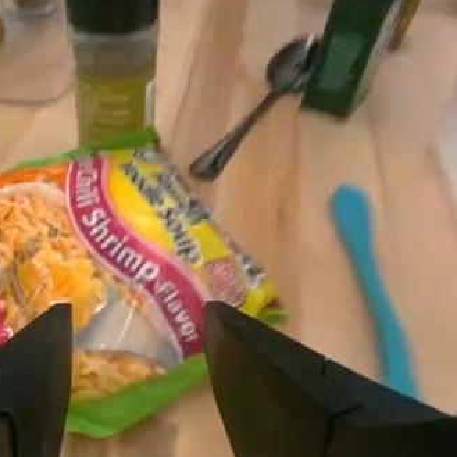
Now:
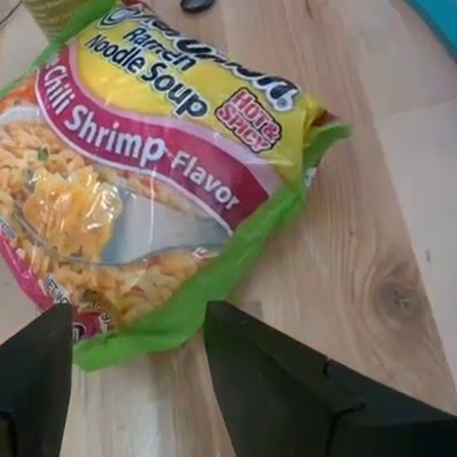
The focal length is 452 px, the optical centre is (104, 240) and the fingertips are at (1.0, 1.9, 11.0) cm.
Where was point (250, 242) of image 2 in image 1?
[192, 374]
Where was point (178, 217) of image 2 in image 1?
[147, 331]
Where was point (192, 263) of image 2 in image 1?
[143, 371]
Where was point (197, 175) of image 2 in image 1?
[174, 306]
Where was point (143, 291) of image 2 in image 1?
[98, 378]
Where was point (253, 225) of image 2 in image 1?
[199, 362]
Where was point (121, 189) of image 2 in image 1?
[110, 290]
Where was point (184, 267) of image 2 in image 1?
[136, 372]
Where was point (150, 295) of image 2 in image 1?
[101, 384]
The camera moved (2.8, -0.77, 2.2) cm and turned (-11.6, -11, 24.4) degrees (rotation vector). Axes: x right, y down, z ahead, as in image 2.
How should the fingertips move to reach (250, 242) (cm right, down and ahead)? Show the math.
In image 1: (192, 374)
Lens distortion: small
Without the rotation = (192, 374) rotated by (11.6, 11, -24.4) degrees = (311, 219)
Shift in x = 311 - 250 = 61 px
Pixels from centre = 311 - 104 = 207 px
Depth = (focal length · move right - pixels from centre · move ahead) / shift = (452 · 2.8 - 207 · 2.2) / 61 = (1265.6 - 455.4) / 61 = 810.2 / 61 = 13.3 cm
Right of the camera = (x - centre x) · depth / focal length = (250 - 104) · 13.3 / 452 = 4.3 cm
Down from the camera = (y - centre y) · depth / focal length = (242 - 240) · 13.3 / 452 = 0.1 cm
From the fingertips = (right, down, depth) - fingertips = (4.3, 0.1, 13.3) - (1.0, 1.9, 11.0) = (3.3, -1.8, 2.3) cm
Between the fingers? no
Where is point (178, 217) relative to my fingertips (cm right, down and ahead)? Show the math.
In image 1: (147, 331)
Lens distortion: small
Without the rotation = (147, 331) rotated by (11.6, 11, -24.4) degrees = (249, 197)
Shift in x = 249 - 178 = 71 px
Pixels from centre = 249 - 104 = 145 px
Depth = (focal length · move right - pixels from centre · move ahead) / shift = (452 · 2.8 - 145 · 2.2) / 71 = (1265.6 - 319) / 71 = 946.6 / 71 = 13.3 cm
Right of the camera = (x - centre x) · depth / focal length = (178 - 104) · 13.3 / 452 = 2.2 cm
Down from the camera = (y - centre y) · depth / focal length = (217 - 240) · 13.3 / 452 = -0.7 cm
From the fingertips = (right, down, depth) - fingertips = (2.2, -0.7, 13.3) - (1.0, 1.9, 11.0) = (1.2, -2.6, 2.3) cm
Between the fingers? no
